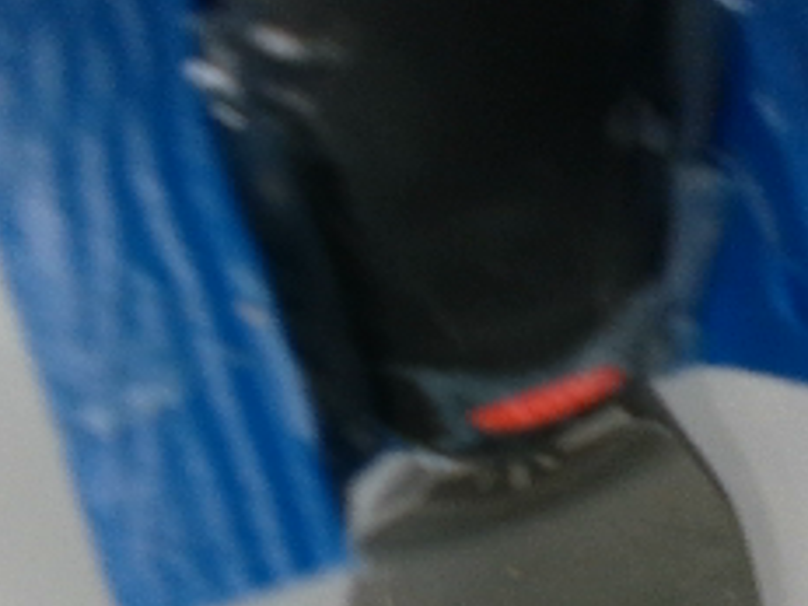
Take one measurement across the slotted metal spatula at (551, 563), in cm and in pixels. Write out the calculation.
True size ~ 3.9 cm
Edges: (372, 563), (750, 563)
Size in the image = 750 - 372 = 378 px
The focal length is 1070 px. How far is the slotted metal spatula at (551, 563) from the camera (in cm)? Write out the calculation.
Distance from the camera = focal length * true size / size in the image = 1070 * 3.9 / 378 = 11.0 cm
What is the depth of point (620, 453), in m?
0.10
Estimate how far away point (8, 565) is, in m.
0.10
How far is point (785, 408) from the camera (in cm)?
10.8
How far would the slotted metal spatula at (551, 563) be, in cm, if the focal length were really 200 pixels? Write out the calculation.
Distance from the camera = focal length * true size / size in the image = 200 * 3.9 / 378 = 2.1 cm
